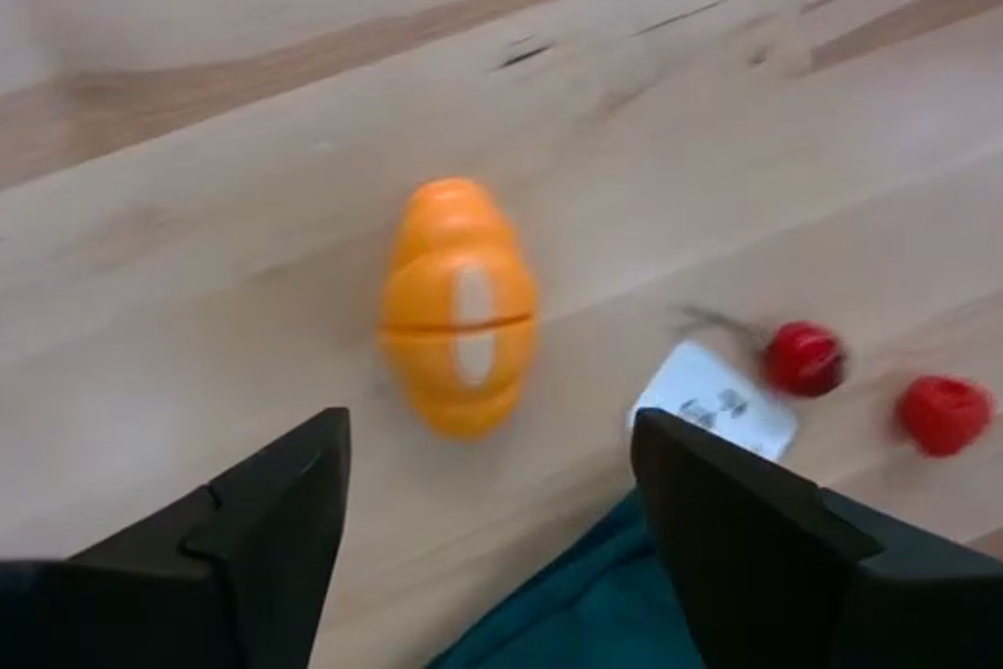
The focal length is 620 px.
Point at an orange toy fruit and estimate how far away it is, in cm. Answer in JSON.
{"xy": [457, 330], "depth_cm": 15.6}
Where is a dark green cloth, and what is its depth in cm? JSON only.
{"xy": [592, 614], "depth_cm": 19.1}
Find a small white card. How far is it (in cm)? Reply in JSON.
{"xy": [698, 387], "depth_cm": 19.9}
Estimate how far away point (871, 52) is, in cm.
19.1
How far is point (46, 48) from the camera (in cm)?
16.1
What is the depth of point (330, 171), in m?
0.175
